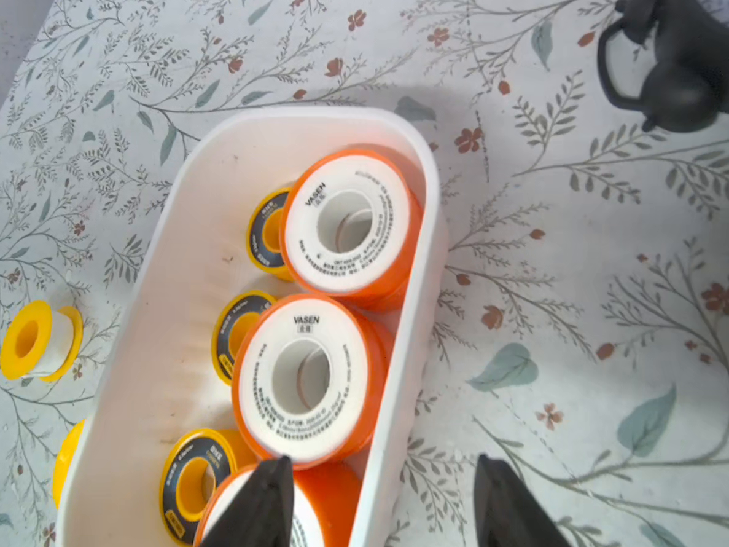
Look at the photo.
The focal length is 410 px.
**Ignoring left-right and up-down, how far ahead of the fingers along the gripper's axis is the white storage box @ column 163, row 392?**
The white storage box @ column 163, row 392 is 0.118 m ahead.

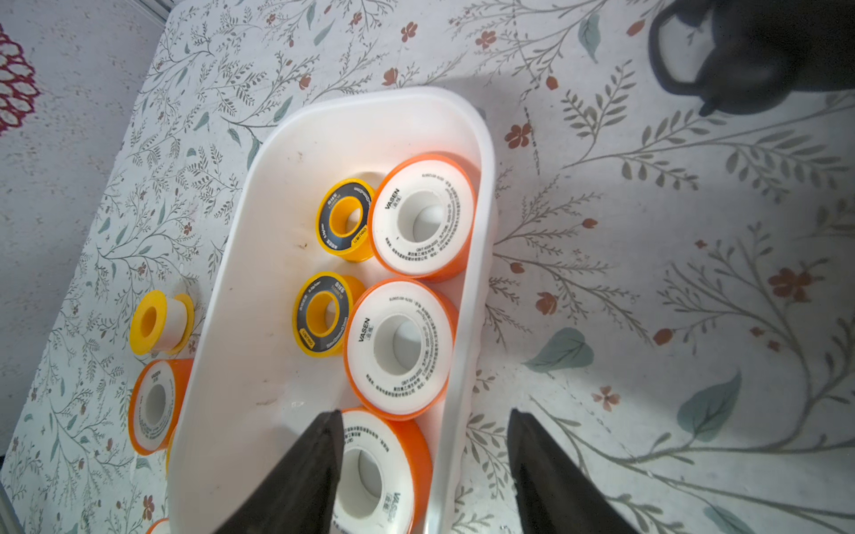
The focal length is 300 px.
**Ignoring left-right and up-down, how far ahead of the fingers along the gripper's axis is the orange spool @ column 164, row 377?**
The orange spool @ column 164, row 377 is 0.129 m ahead.

